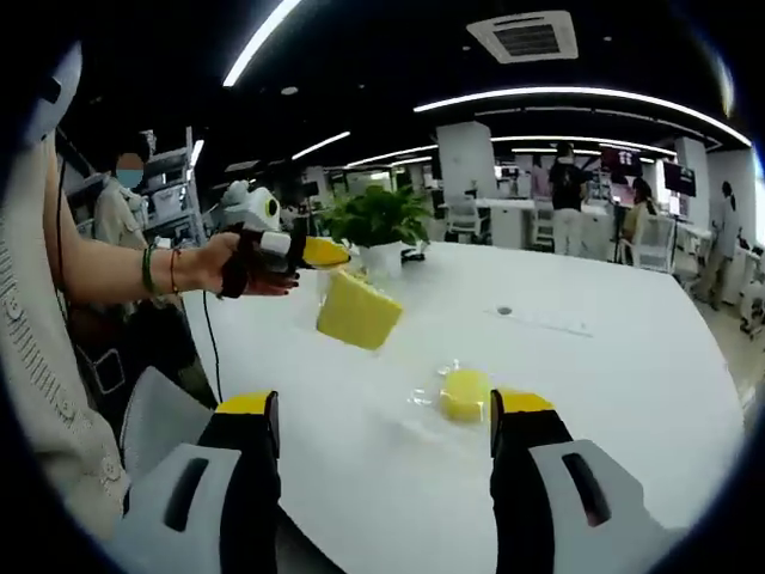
With the larger yellow silicone block @ [356, 316] as the destination, does the plant @ [380, 215] travel closer to the camera or farther from the camera?
Answer: closer
On the screen, to get to the larger yellow silicone block @ [356, 316], which vertical direction does the plant @ [380, 215] need to take?
Answer: down
In terms of width, is the larger yellow silicone block @ [356, 316] larger than 200 mm? Answer yes or no.
Answer: No.
Using the plant @ [380, 215] as the origin, is the small yellow silicone block @ [466, 391] up or down along the image's vertical axis?
Answer: down
Depth check: is the plant @ [380, 215] closer to or farther from the camera than the small yellow silicone block @ [466, 391] is? Answer closer or farther.
Answer: farther
